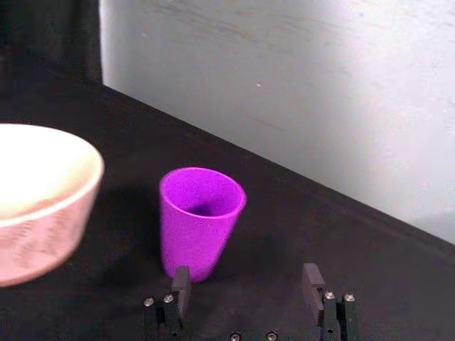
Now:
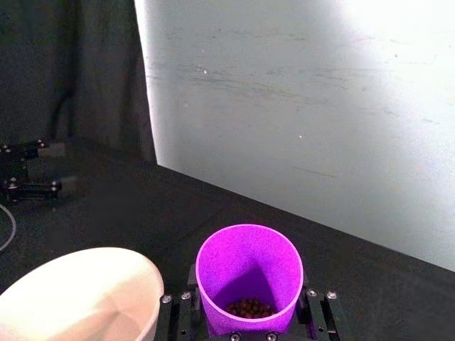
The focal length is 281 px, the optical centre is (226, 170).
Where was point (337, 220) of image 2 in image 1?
hidden
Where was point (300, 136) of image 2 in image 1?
[258, 85]
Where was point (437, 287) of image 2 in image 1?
[359, 216]
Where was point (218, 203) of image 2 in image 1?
[168, 128]
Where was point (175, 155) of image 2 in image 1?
[126, 90]
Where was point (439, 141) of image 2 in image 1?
[381, 106]
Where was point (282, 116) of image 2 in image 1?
[244, 62]
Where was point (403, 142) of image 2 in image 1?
[351, 103]
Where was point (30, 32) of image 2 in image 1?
out of view
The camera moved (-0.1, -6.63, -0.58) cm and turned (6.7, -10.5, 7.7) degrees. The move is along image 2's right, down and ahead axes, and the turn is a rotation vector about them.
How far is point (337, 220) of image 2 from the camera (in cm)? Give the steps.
In image 1: hidden, so can't triangulate
Depth by eye ≈ 76.8 cm
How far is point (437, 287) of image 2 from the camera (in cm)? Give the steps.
In image 1: (359, 216)
Lens distortion: small
With the camera's turn undone = (359, 216) rotated by (-6.7, 10.5, -7.7) degrees = (442, 233)
Disparity in y = 233 − 287 = -54 px
Pixels from centre = 233 − 170 = 63 px
Depth = (focal length × move down − pixels from centre × move ahead) / disparity = (281 × (-6.63) − 63 × (-0.58)) / (-54) = (-1863.03 − (-36.54)) / (-54) = -1826.49 / (-54) = 33.8 cm
